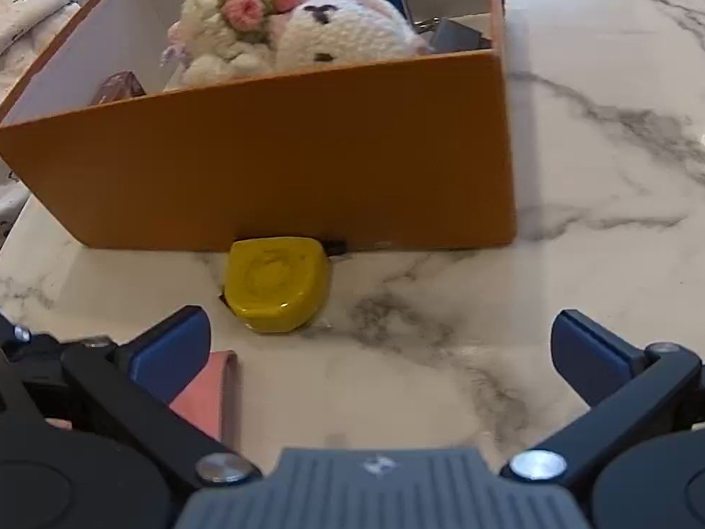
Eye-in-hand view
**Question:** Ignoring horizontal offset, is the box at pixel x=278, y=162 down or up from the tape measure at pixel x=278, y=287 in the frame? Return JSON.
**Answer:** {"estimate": "up"}

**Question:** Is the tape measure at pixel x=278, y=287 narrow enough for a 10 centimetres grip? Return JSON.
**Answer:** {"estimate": true}

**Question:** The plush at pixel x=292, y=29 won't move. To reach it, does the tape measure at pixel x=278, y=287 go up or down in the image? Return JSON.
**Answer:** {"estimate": "up"}

